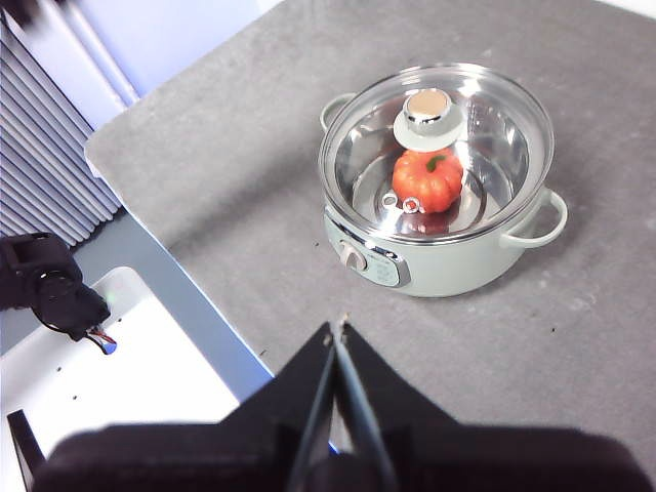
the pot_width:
8.9 inches
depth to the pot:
17.6 inches
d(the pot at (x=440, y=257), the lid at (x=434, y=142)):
4.4 inches
